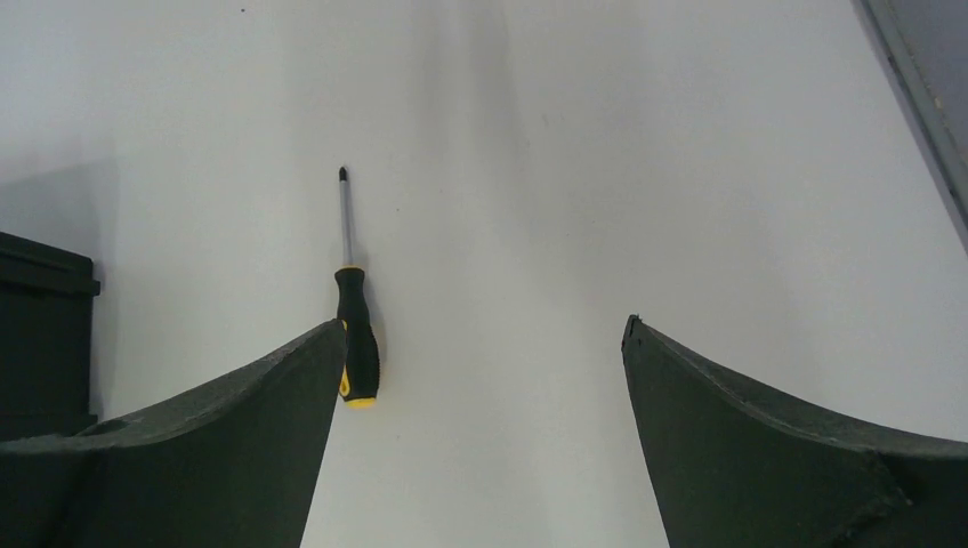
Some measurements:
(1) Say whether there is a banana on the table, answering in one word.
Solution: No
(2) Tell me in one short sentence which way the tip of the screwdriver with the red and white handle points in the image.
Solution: The screwdriver's handle is black and yellow, not red and white, and its tip points toward the top of the image.
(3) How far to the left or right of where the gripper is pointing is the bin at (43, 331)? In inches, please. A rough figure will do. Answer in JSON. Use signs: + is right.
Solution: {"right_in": -10}
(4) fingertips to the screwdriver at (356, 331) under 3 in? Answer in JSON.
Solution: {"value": false}
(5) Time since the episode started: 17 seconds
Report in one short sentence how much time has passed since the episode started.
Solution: 17 seconds have passed since the episode started.
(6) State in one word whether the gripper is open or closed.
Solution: Open
